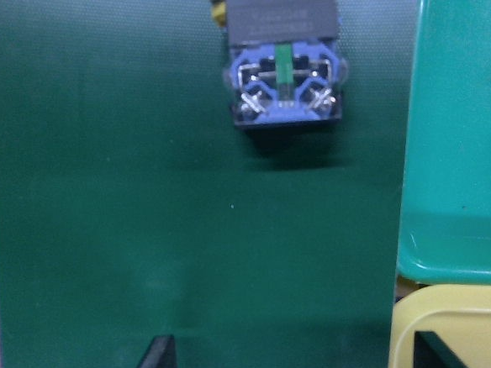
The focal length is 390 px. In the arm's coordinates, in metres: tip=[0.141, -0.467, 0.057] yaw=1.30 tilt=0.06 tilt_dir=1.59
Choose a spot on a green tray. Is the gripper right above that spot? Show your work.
Green tray: at (466, 227)
Going straight down, the gripper lands at: (291, 342)
Error right in the image ≈ 0.105 m
Error up in the image ≈ 0.035 m
Image right, in the arm's axes = (cos(yaw), sin(yaw)) = (cos(1.30), sin(1.30)) = (0.267, 0.964)
Image up, in the arm's axes = (-sin(yaw), cos(yaw)) = (-0.964, 0.267)
Move = error right * image right + error up * image up = 0.105 * (0.267, 0.964) + 0.035 * (-0.964, 0.267) = (-0.006, 0.111) m
Target = tip + move = (0.141, -0.467) + (-0.006, 0.111) = (0.135, -0.356) m
Distance to move = sqrt((-0.006)^2 + 0.111^2) = 0.111 m
Lined up (within 0.02 m)? 0.111 >= 0.02, so no
